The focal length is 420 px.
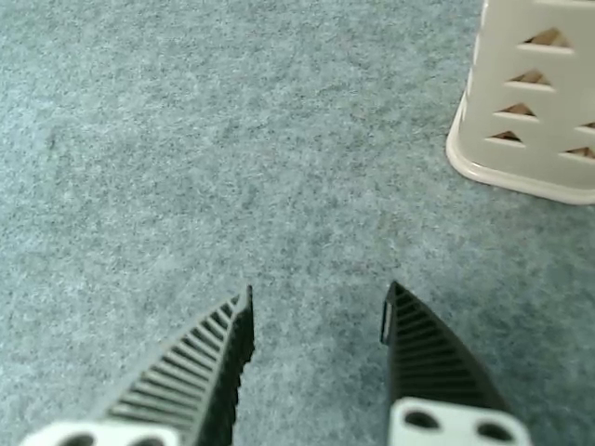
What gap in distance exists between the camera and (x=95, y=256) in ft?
0.587

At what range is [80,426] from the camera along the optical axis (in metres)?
0.073

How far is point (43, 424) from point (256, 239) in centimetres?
10.6

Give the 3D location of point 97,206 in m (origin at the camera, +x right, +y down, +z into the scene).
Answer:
(-0.084, -0.005, 0.187)

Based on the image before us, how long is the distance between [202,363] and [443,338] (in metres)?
0.055

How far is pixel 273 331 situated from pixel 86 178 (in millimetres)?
110

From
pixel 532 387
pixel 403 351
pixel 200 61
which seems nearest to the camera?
pixel 403 351

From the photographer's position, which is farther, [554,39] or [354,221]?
[354,221]

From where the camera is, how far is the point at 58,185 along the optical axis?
19.4 cm

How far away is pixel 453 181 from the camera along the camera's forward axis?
0.537 feet

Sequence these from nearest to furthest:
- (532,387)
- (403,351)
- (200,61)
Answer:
(403,351) → (532,387) → (200,61)

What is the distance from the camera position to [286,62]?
0.641 feet

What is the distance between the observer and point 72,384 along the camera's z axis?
0.163 meters

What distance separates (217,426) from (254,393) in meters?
0.067

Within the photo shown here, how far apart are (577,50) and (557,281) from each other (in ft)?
0.260

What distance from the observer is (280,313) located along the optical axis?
0.515 ft

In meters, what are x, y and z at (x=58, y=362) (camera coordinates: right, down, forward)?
(-0.090, 0.057, 0.167)

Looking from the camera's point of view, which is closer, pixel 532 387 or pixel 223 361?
pixel 223 361

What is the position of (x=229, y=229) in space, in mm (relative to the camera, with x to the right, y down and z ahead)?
(-24, 5, 172)

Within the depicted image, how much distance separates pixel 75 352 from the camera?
16.7 centimetres

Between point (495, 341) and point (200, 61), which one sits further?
point (200, 61)

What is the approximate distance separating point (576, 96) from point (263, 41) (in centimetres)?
13.6

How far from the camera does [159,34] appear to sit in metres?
0.214
